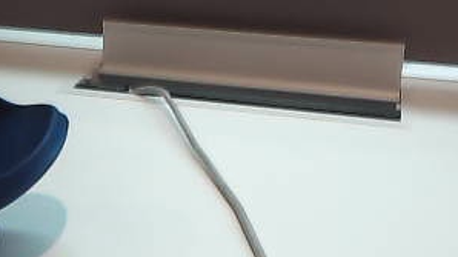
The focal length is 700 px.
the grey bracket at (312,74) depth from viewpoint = 83.2 cm
